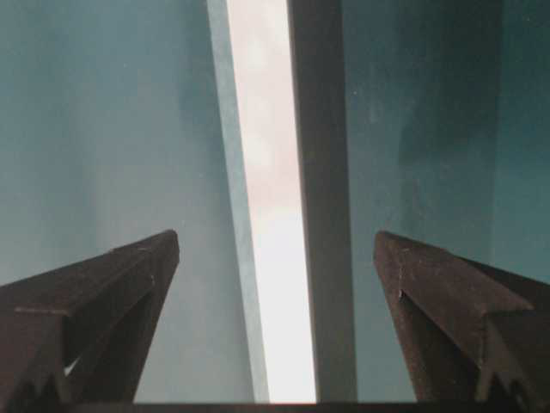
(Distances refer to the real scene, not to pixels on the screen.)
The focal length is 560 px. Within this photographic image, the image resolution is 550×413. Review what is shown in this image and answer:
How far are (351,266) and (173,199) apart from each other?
6.9cm

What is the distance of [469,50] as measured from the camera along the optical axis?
0.176m

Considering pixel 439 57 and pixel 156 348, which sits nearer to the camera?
pixel 439 57

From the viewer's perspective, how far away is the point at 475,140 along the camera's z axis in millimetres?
184

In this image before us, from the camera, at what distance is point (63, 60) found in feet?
0.615

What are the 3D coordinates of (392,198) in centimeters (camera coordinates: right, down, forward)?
(4.2, -0.6, 19.3)

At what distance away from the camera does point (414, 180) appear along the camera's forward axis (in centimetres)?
19.0

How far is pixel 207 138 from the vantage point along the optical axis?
0.194 metres

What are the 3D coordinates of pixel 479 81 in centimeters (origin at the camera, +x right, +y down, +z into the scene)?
(6.6, -4.3, 17.9)

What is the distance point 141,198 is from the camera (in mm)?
204

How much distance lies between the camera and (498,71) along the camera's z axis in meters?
0.177

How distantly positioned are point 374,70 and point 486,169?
51 mm

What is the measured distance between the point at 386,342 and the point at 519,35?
0.382 ft

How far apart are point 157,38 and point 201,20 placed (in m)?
0.016

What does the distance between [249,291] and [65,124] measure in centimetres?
8.9

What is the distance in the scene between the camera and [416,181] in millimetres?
191

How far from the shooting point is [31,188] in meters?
0.204

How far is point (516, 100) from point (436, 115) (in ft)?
0.083

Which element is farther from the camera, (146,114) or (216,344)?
(216,344)

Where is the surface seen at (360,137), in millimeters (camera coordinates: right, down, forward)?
(30, -26, 187)
